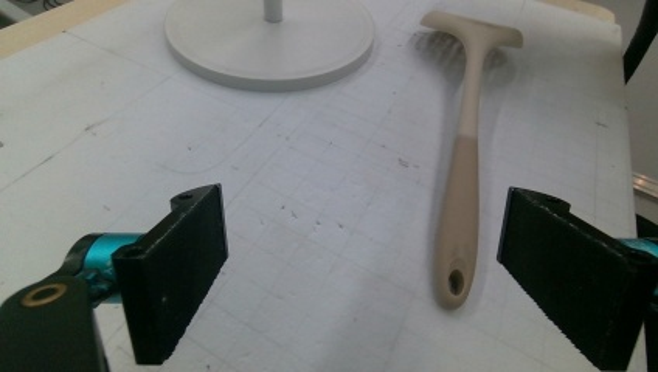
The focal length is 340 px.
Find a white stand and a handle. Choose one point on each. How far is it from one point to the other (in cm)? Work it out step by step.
White stand: pixel (267, 53), depth: about 30.6 cm
Handle: pixel (455, 254), depth: about 19.3 cm
Offset in the image plane: about 20.6 cm
Depth offset = 30.6 - 19.3 = 11.3 cm
Straight-line distance = sqrt(offset in the image plane^2 + depth offset^2) = sqrt(20.6^2 + 11.3^2) = 23.5 cm
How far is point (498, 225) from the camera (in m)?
0.23
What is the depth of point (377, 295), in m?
0.19
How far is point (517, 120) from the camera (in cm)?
29.5
